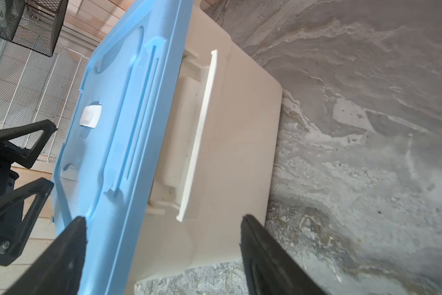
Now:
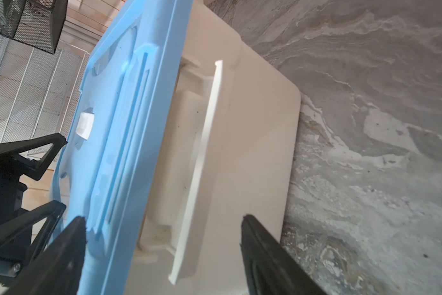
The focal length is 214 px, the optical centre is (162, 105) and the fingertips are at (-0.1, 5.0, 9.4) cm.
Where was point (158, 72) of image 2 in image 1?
[166, 60]
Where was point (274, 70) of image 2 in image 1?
[260, 67]
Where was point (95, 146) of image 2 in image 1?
[105, 129]
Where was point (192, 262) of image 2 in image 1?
[194, 211]
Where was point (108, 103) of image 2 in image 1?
[117, 92]
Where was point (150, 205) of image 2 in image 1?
[158, 169]
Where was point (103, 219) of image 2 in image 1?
[121, 180]
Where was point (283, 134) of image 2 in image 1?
[267, 123]
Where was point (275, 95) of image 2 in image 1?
[260, 88]
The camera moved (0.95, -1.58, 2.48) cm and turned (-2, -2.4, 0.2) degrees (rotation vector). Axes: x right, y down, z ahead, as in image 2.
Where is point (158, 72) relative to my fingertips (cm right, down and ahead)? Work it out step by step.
In image 1: (166, 60)
Lens distortion: small, but non-square pixels can throw off triangulation
Depth ≈ 11.1 cm
Right of the camera = (x - centre x) · depth / focal length = (158 - 162) · 11.1 / 214 = -0.2 cm
Down from the camera = (y - centre y) · depth / focal length = (72 - 105) · 11.1 / 214 = -1.7 cm
Offset = (right, down, depth) - fingertips = (-0.2, -1.7, 11.1) - (-0.1, 5.0, 9.4) = (-0.1, -6.7, 1.7) cm
Between the fingers? no
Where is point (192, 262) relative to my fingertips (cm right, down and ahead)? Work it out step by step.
In image 1: (194, 211)
Lens distortion: small
Without the rotation = (194, 211) rotated by (2, 2.4, -0.2) degrees = (203, 202)
Parallax in y = 202 - 262 = -60 px
Pixels from centre = 202 - 105 = 97 px
Depth = (focal length · move down - pixels from centre · move ahead) / parallax = (214 · (-1.58) - 97 · 2.48) / (-60) = (-338.12 - 240.56) / (-60) = -578.68 / (-60) = 9.6 cm
Right of the camera ≈ 1.4 cm
Down from the camera ≈ 6.7 cm
Offset = (right, down, depth) - fingertips = (1.4, 6.7, 9.6) - (-0.1, 5.0, 9.4) = (1.5, 1.7, 0.2) cm
Between the fingers? maybe
